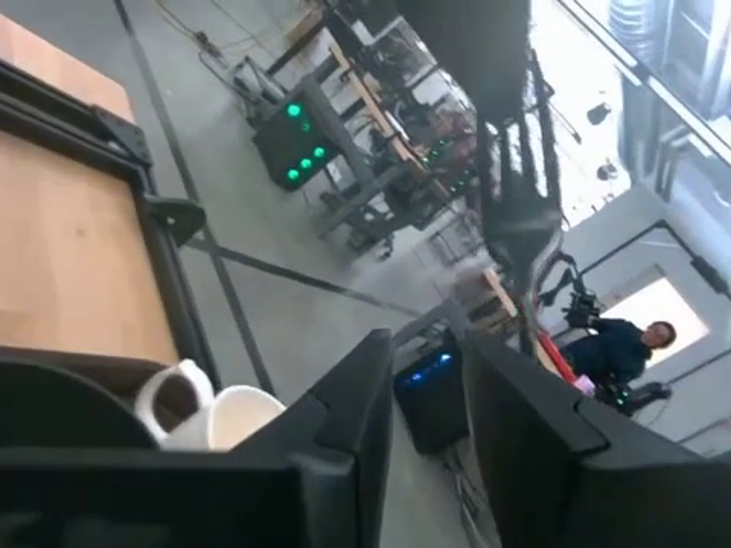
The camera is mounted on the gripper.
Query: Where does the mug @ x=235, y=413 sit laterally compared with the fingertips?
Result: Left: 101 millimetres
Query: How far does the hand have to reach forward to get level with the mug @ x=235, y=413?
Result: Approximately 162 millimetres
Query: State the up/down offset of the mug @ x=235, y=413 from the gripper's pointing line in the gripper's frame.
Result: Down: 135 millimetres
